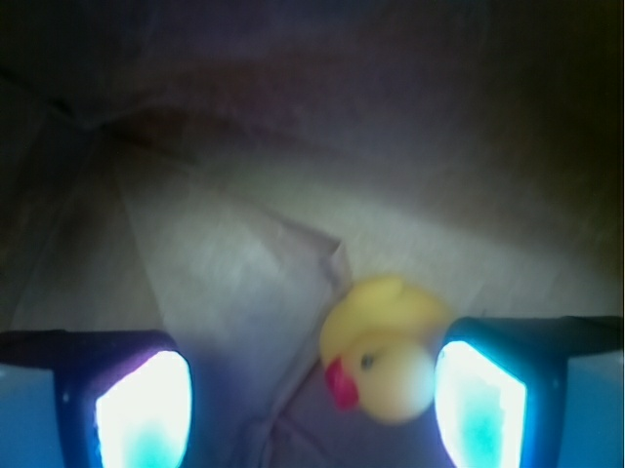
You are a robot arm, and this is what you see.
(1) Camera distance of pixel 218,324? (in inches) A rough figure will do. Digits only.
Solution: 4
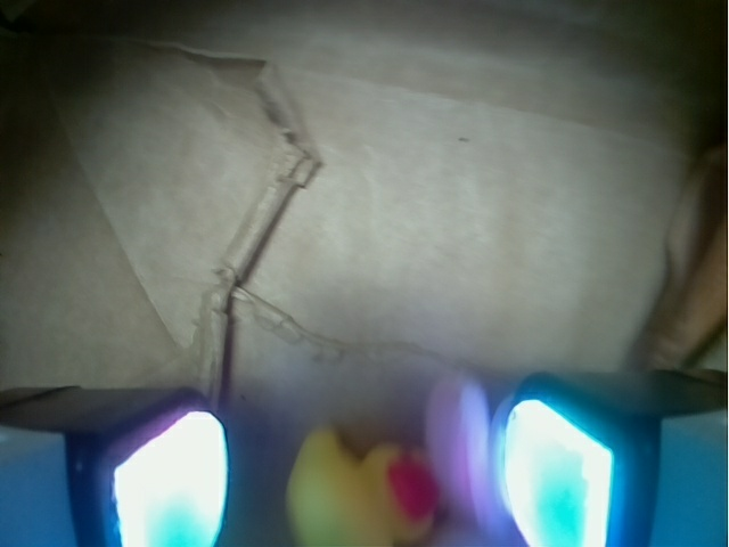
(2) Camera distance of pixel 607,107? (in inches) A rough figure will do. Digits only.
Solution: 3
